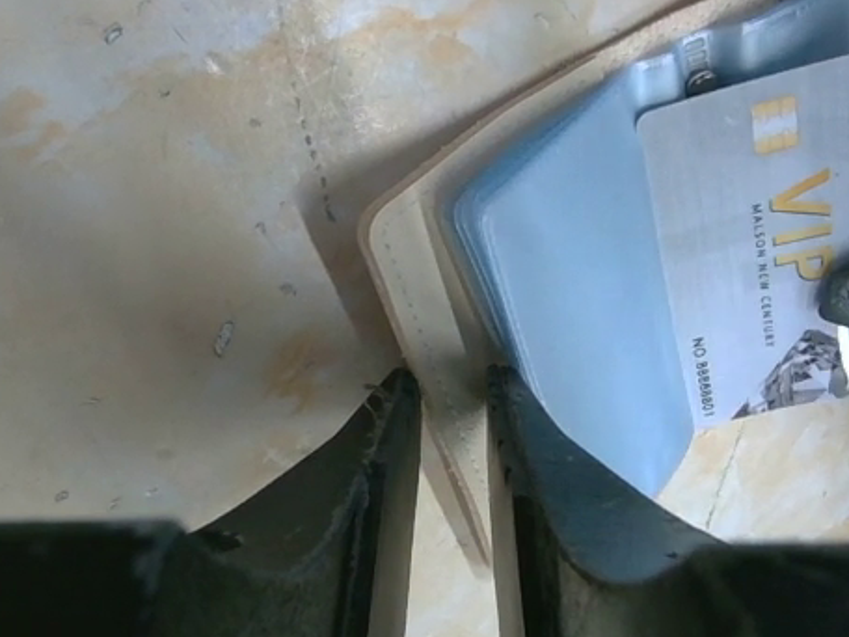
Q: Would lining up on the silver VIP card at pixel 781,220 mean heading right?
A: yes
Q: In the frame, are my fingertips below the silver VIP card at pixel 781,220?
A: Yes.
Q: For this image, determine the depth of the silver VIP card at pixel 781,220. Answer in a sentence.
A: It's 167 millimeters away.
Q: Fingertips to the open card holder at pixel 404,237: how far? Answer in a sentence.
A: The open card holder at pixel 404,237 is 31 millimeters away.
